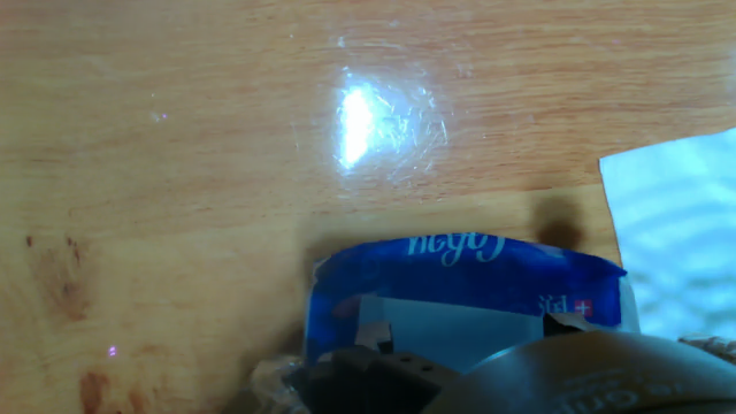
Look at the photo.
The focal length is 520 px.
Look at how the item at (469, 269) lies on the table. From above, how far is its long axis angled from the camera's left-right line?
4°
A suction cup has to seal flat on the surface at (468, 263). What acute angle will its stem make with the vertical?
13°
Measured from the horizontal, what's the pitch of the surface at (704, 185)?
1°
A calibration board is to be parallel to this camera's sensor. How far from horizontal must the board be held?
2°
